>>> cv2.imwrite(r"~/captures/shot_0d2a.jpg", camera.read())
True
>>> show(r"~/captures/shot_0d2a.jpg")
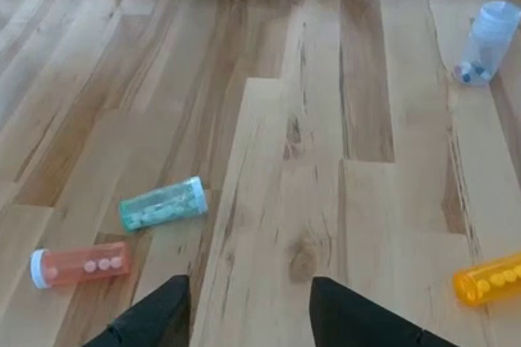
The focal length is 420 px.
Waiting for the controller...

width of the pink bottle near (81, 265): 22 millimeters.
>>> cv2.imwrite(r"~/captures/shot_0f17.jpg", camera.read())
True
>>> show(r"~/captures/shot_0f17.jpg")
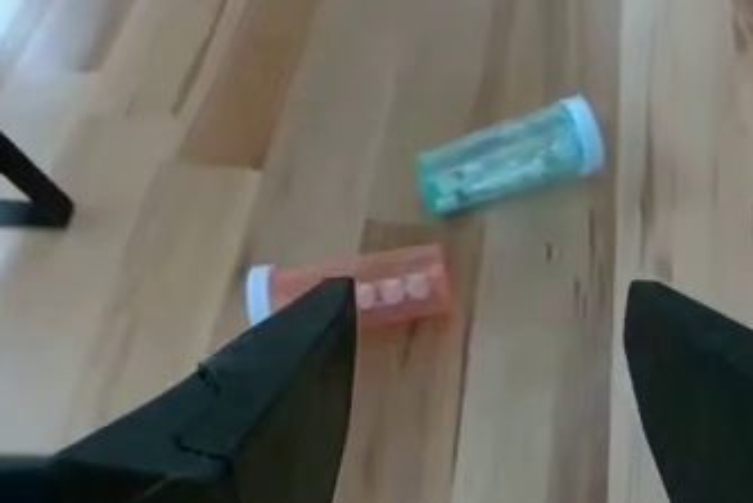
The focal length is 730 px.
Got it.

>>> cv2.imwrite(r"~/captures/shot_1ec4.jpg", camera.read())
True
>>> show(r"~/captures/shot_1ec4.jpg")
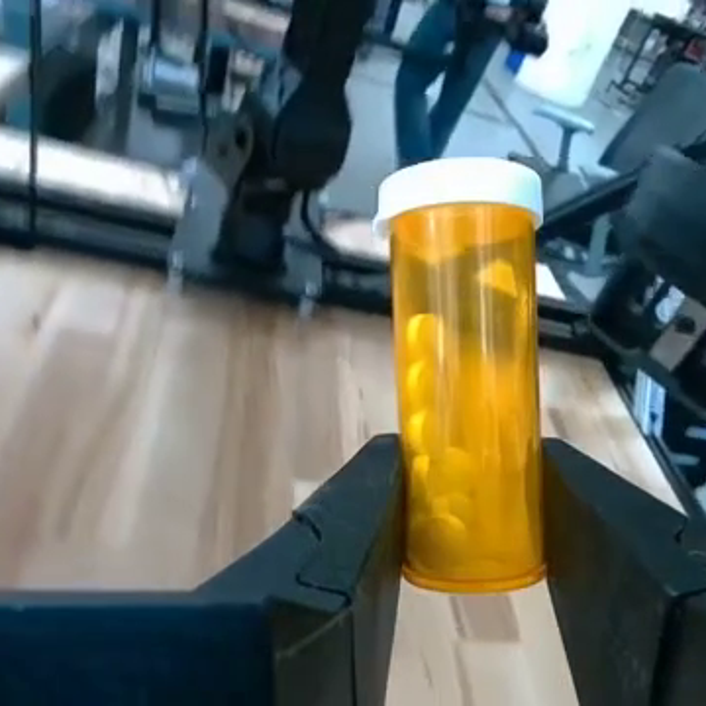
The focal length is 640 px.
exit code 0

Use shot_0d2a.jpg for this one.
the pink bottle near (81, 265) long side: 64 millimeters.
